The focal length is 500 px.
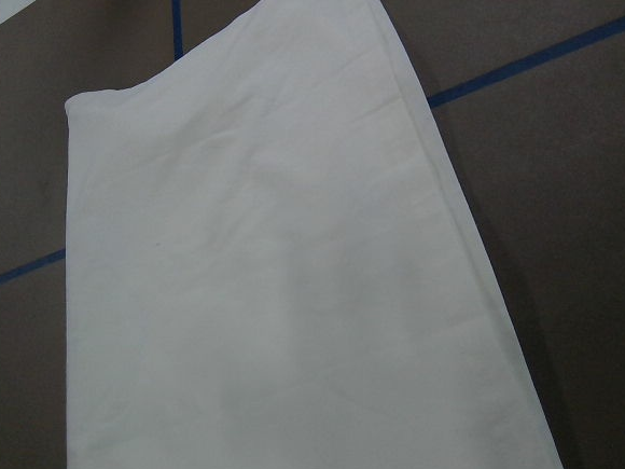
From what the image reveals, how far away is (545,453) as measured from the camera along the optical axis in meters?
0.245

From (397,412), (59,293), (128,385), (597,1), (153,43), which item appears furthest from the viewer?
(153,43)

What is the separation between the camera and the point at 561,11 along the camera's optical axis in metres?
0.329

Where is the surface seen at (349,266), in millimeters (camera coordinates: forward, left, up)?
(325, -24, -21)

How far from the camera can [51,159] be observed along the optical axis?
0.520 m

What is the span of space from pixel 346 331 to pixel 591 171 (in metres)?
0.171

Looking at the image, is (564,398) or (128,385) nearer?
(564,398)

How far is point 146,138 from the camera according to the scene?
0.465m

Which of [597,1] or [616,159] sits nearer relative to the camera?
[616,159]

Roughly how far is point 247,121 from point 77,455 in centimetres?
28.7

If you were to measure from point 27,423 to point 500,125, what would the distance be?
1.400 feet

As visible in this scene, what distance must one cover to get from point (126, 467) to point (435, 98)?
333 millimetres

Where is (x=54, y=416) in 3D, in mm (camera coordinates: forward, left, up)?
(395, 206, -145)

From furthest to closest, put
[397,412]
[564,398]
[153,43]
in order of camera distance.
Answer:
[153,43], [397,412], [564,398]

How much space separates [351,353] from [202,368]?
4.40 inches

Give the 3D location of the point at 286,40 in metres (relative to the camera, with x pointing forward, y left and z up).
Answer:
(0.432, 0.023, 0.167)

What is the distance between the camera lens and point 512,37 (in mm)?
338

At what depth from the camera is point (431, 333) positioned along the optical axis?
0.287 metres

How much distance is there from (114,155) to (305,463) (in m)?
0.333

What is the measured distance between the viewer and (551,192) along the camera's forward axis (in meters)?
0.291

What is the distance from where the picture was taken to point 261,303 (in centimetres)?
34.5

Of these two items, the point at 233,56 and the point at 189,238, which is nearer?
the point at 189,238

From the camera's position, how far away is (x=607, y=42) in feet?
1.012
